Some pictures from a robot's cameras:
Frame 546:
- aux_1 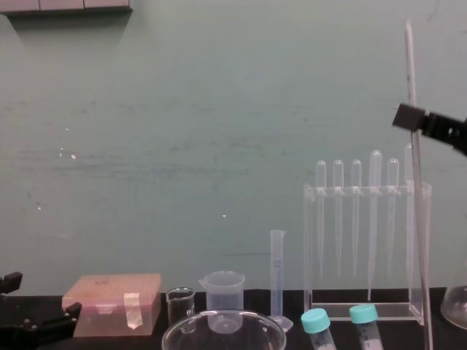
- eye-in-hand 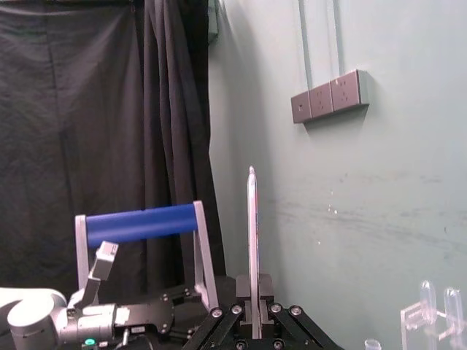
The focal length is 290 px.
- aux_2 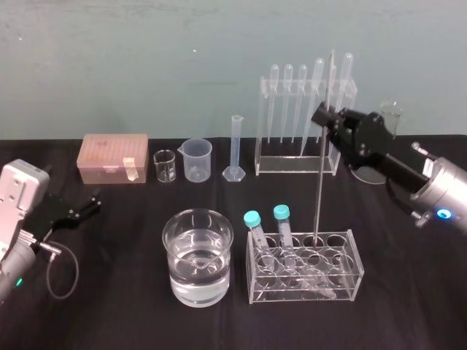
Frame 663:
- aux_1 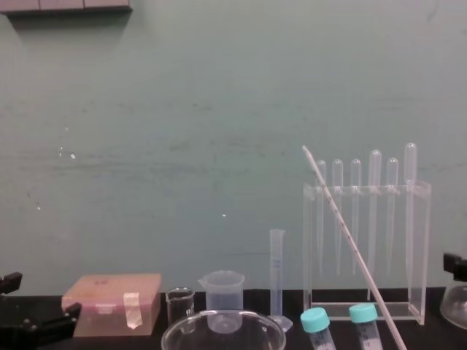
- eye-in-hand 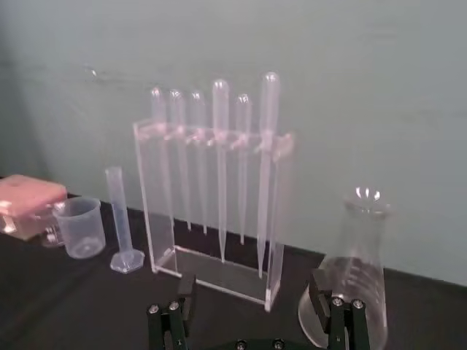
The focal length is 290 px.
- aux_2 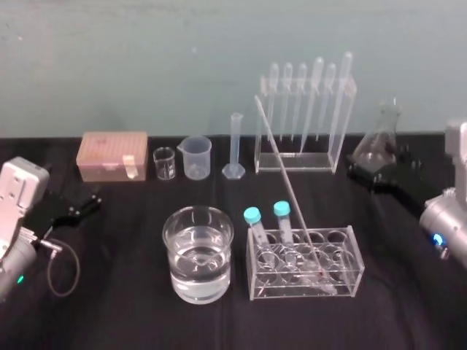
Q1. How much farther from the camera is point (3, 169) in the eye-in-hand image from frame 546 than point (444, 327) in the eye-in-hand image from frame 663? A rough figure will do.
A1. 3 ft

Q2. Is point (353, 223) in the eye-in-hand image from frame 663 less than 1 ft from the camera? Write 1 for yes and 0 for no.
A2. 1

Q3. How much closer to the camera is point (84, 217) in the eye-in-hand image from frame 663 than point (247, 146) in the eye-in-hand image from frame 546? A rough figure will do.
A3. 3 ft

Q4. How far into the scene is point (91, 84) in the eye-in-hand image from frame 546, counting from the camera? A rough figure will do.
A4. 4 ft

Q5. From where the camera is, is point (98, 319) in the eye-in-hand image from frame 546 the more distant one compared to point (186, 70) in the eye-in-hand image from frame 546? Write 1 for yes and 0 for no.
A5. 0

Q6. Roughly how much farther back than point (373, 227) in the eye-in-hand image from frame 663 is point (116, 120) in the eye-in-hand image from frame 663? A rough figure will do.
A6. 2 ft

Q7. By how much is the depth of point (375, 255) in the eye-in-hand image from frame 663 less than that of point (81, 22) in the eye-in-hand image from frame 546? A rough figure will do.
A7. 3 ft

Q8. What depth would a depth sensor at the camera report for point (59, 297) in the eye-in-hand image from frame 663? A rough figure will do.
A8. 1 ft

